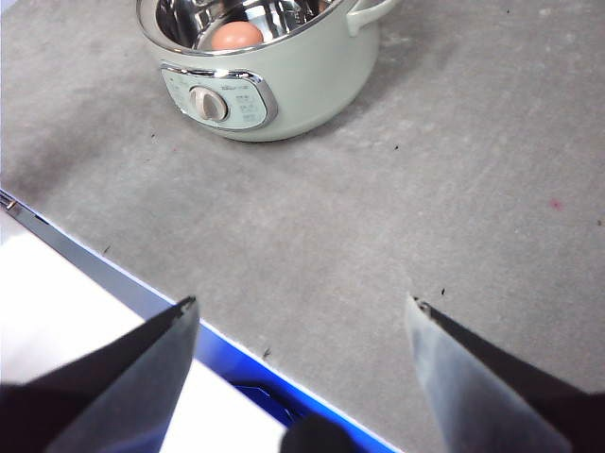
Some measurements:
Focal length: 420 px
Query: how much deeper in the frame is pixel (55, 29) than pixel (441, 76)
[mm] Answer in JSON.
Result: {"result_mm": 203}
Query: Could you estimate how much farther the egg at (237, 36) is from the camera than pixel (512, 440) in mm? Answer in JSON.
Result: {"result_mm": 374}
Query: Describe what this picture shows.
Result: A pale green electric pot with an egg inside sits on a grey surface with a blue-edged white area at the lower left, seen from above a gripper's two fingers.
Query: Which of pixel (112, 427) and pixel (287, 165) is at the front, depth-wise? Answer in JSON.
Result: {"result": "pixel (112, 427)"}
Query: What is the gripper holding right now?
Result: Nothing
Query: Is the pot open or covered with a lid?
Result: Open, no lid
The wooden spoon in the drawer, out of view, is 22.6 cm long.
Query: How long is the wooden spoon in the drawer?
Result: 22.6 cm
